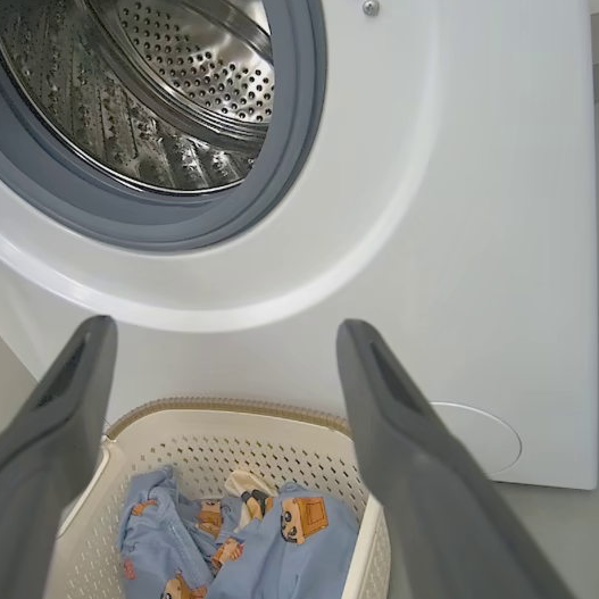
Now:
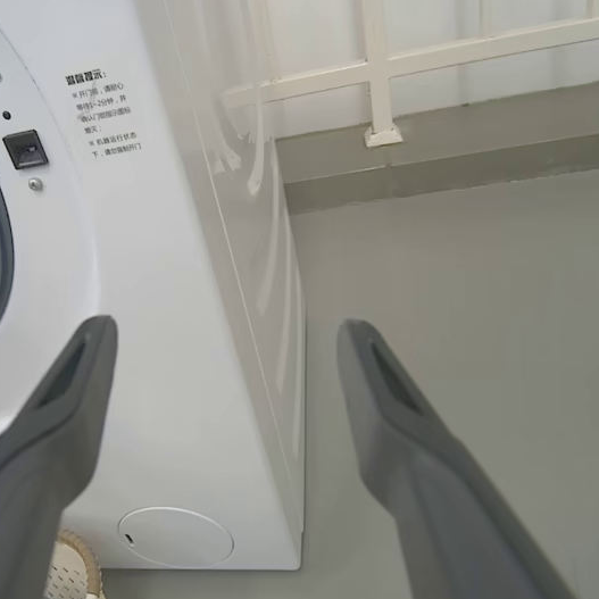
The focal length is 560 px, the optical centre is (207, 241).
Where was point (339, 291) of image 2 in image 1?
out of view
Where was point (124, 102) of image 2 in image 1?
out of view
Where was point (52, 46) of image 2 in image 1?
out of view
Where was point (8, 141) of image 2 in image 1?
out of view
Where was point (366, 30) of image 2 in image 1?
out of view
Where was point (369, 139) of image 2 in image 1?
out of view
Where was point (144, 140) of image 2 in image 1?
out of view
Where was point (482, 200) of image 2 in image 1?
out of view
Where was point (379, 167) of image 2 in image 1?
out of view
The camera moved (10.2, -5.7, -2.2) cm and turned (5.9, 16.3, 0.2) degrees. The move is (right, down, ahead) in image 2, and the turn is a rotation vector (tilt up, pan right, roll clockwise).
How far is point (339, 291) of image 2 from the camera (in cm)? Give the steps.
Match in image 1: out of view, so can't triangulate
Depth ≈ 87.0 cm
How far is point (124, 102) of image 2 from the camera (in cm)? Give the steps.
Match in image 1: out of view, so can't triangulate
Depth ≈ 28.4 cm
